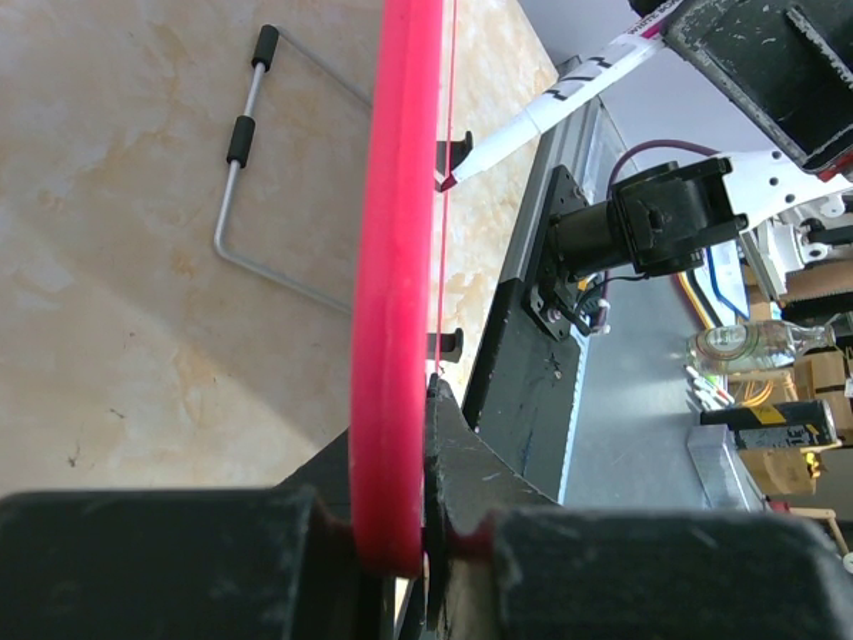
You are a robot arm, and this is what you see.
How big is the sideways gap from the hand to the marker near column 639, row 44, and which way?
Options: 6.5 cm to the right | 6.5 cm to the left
6.5 cm to the right
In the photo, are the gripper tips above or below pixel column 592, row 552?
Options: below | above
above
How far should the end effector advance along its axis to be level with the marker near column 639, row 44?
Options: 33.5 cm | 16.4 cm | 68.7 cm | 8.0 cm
8.0 cm
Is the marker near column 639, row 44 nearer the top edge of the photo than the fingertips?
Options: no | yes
yes
